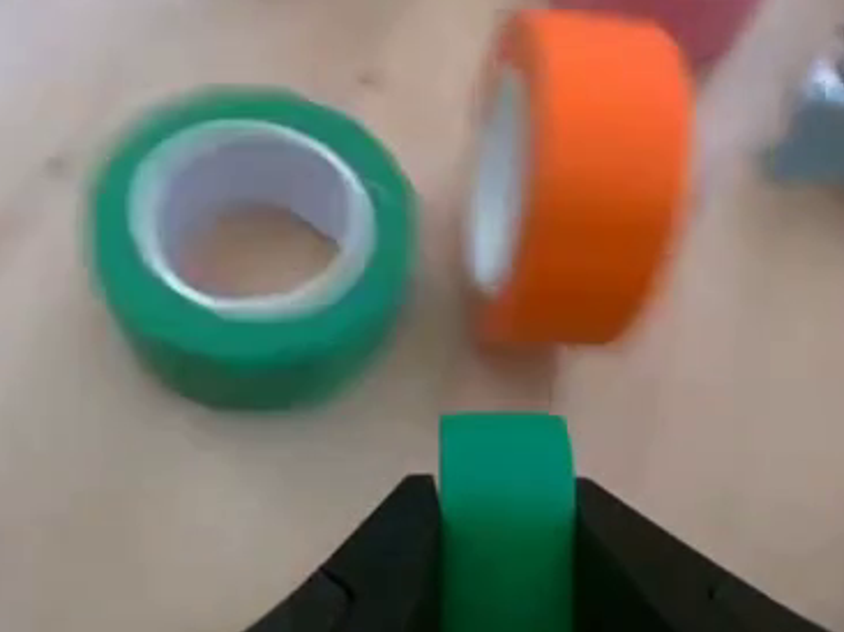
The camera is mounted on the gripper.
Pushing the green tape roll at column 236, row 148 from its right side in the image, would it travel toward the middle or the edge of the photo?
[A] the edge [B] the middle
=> A
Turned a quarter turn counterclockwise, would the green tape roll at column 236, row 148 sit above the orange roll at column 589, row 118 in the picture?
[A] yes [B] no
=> B
